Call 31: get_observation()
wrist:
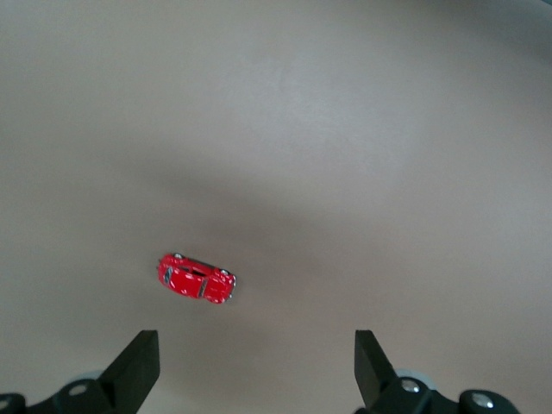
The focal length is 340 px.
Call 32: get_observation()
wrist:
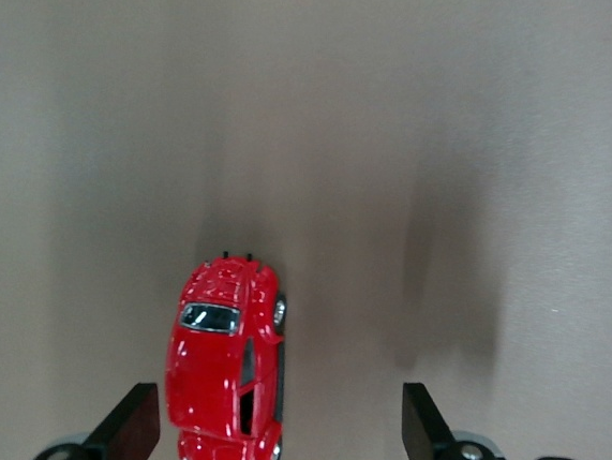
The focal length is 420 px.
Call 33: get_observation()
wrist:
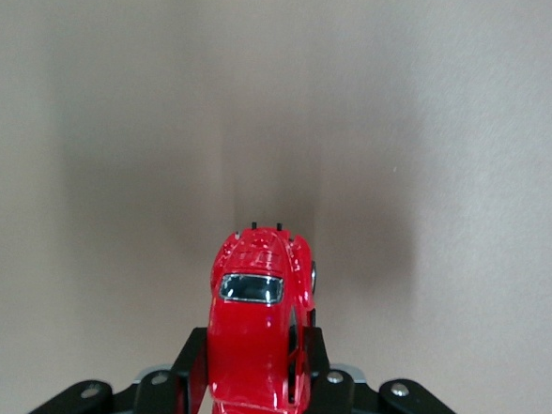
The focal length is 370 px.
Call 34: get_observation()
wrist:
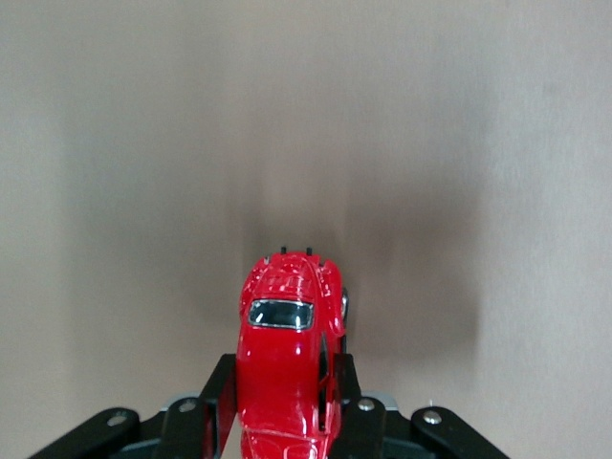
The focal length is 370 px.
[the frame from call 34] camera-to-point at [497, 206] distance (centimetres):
14.5
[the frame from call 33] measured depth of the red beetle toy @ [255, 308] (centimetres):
13.4
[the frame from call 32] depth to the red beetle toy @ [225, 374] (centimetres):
14.6
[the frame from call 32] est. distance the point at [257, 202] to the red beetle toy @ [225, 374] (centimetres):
7.0
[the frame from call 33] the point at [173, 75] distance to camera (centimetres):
19.1
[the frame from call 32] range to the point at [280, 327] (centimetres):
17.3
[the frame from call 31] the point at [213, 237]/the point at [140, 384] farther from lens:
point at [213, 237]
